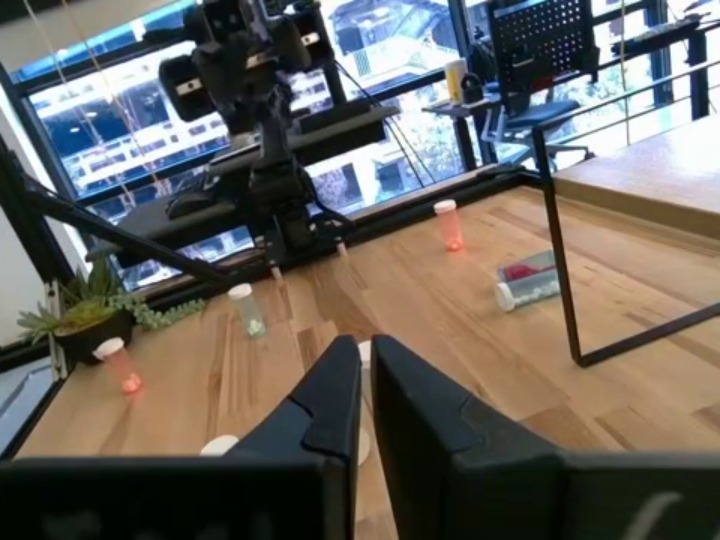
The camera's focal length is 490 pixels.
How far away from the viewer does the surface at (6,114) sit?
260.9 centimetres.

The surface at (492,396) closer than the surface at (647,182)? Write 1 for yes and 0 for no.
1

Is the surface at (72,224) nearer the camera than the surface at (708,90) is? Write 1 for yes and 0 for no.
1

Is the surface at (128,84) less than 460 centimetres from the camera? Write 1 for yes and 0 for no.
1

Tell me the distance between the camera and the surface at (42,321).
62.7 centimetres.

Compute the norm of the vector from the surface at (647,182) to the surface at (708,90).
309.0 centimetres.

